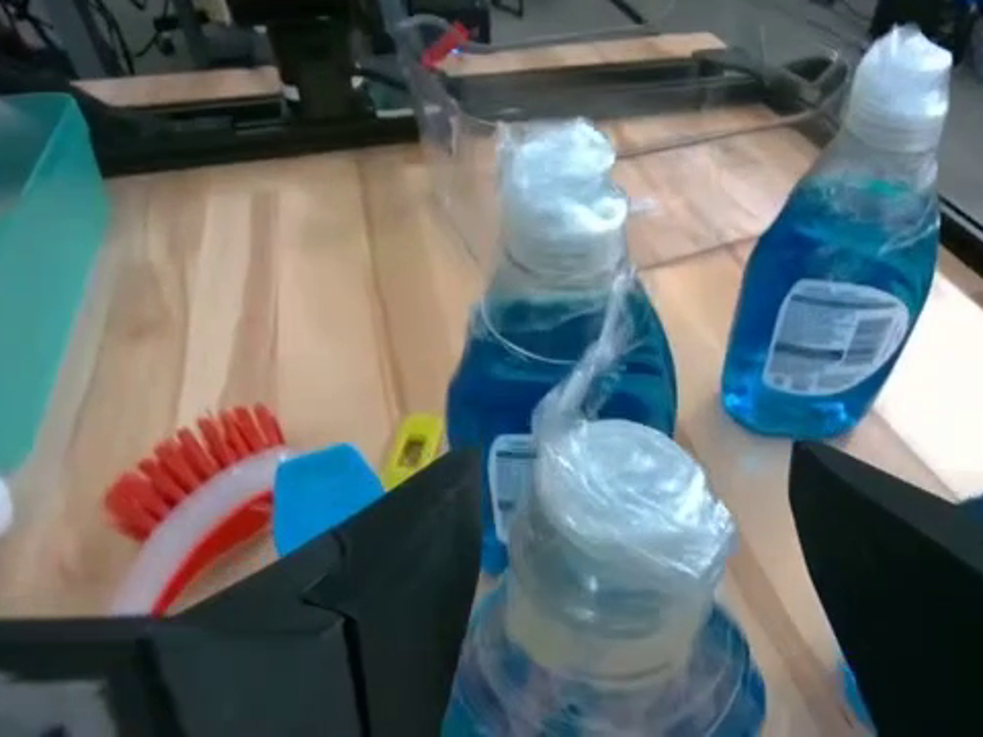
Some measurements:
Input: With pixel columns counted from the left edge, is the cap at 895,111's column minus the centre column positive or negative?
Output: Positive.
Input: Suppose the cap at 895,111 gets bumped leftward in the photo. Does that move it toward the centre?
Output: Yes.
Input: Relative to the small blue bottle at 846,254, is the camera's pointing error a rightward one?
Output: No.
